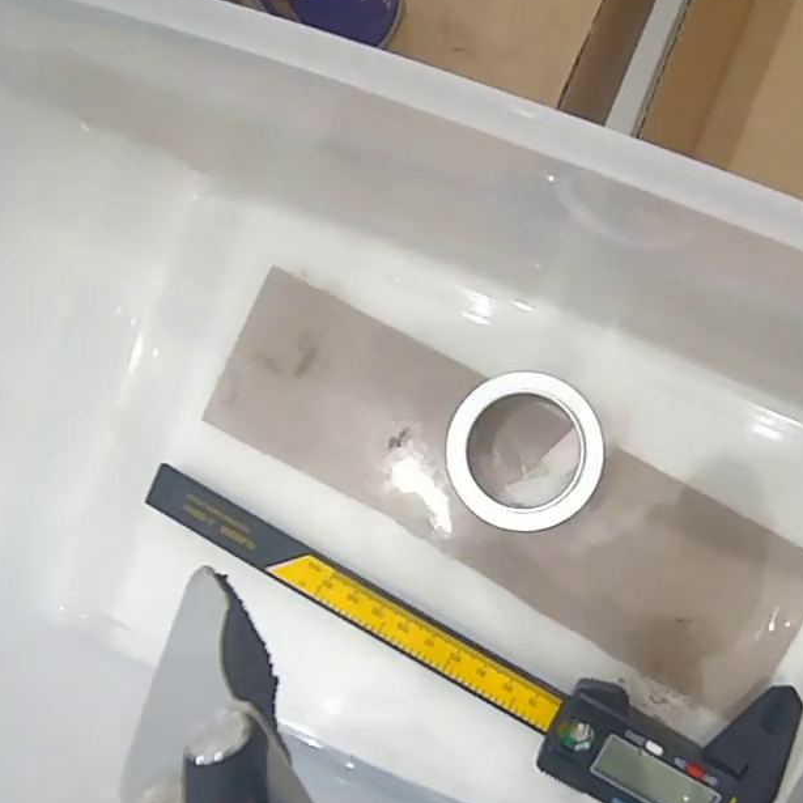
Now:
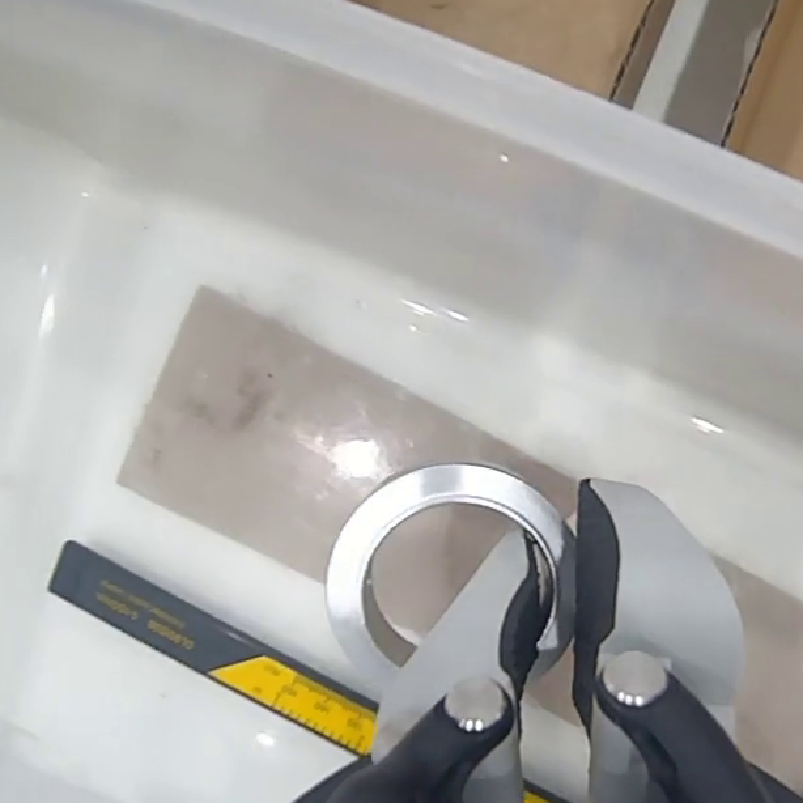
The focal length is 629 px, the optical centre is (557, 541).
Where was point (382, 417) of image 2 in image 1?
[408, 368]
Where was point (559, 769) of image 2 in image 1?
[543, 657]
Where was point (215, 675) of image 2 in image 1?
[270, 571]
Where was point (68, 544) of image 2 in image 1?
[162, 466]
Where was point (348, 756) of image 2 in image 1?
[371, 641]
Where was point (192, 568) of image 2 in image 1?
[257, 487]
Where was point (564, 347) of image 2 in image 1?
[552, 309]
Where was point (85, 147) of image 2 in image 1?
[188, 161]
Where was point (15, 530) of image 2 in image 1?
[120, 457]
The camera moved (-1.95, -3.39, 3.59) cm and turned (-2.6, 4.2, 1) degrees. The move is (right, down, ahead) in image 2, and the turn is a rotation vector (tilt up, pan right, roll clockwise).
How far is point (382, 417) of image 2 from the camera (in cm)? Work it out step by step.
Same point in image 1: (408, 368)
Lens distortion: small
Corrected for the turn = (408, 368) rotated by (2.6, -4.2, -1) degrees = (353, 336)
Shift in y = 336 - 417 = -81 px
Pixels from centre = 336 - 541 = -205 px
Depth = (focal length * move down - pixels from centre * move ahead) / shift = (629 * (-3.39) - (-205) * 3.59) / (-81) = (-2132.31 - (-735.95)) / (-81) = -1396.36 / (-81) = 17.2 cm
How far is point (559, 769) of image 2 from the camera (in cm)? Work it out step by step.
Same point in image 1: (543, 657)
Lens distortion: small
Corrected for the turn = (543, 657) rotated by (2.6, -4.2, -1) degrees = (499, 629)
Shift in y = 629 - 769 = -140 px
Pixels from centre = 629 - 541 = 88 px
Depth = (focal length * move down - pixels from centre * move ahead) / shift = (629 * (-3.39) - 88 * 3.59) / (-140) = (-2132.31 - 315.92) / (-140) = -2448.23 / (-140) = 17.5 cm
